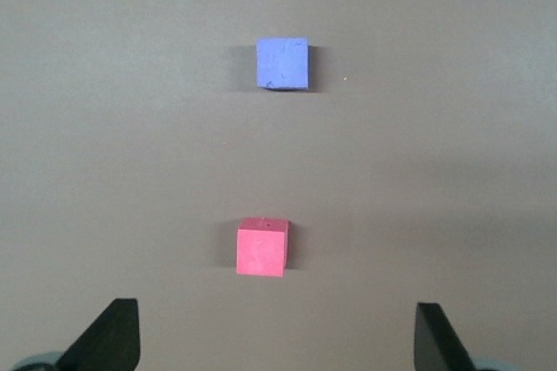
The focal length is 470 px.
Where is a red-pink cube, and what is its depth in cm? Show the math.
Location: (261, 237)
Edges: (237, 245), (287, 248)
Size in pixels = sqrt((287 - 237)^2 + (248 - 245)^2) = 50 px
Actual size: about 6.3 cm
Depth = focal length * actual size / size in pixels = 470 * 6.3 / 50 = 59.2 cm
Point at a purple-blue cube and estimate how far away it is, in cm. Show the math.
Location: (283, 57)
Edges: (281, 39), (283, 89)
Size in pixels = sqrt((283 - 281)^2 + (89 - 39)^2) = 50 px
Actual size: about 6.0 cm
Depth = focal length * actual size / size in pixels = 470 * 6.0 / 50 = 56.4 cm
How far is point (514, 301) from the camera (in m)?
0.647
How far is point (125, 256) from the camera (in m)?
0.656
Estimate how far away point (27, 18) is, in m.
0.628
